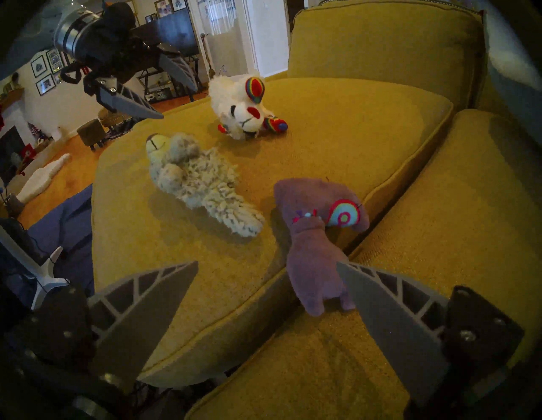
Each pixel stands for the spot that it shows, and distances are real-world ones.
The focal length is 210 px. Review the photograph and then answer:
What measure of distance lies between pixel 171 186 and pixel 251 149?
12.8 cm

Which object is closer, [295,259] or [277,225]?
[295,259]

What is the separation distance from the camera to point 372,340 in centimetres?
11.5

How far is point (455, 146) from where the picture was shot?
0.242 meters

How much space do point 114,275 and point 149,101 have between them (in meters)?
4.836

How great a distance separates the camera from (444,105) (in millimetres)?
333

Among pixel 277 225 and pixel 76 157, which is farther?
pixel 76 157

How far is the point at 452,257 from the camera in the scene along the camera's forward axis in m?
0.134

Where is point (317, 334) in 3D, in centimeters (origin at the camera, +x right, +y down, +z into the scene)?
(3.4, 8.7, 13.3)

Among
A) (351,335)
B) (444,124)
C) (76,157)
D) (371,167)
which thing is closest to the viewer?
(351,335)

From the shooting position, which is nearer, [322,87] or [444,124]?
[444,124]

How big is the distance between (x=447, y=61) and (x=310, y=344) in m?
0.629

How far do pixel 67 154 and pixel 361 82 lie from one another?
12.743 feet

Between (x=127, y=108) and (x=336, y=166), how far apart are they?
262 mm

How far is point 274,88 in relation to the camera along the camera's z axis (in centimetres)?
50.3

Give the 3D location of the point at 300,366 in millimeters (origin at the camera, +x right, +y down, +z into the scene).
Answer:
(21, 102, 121)

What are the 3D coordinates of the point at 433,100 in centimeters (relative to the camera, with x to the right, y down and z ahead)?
(31.9, -20.7, 33.5)

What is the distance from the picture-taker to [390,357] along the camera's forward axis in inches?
2.50

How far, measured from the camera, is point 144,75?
11.801ft

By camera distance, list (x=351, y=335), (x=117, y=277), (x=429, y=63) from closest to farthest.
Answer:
(x=351, y=335)
(x=117, y=277)
(x=429, y=63)

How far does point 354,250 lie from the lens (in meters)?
0.193

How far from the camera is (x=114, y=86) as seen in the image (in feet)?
0.694

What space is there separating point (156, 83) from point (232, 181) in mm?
4885
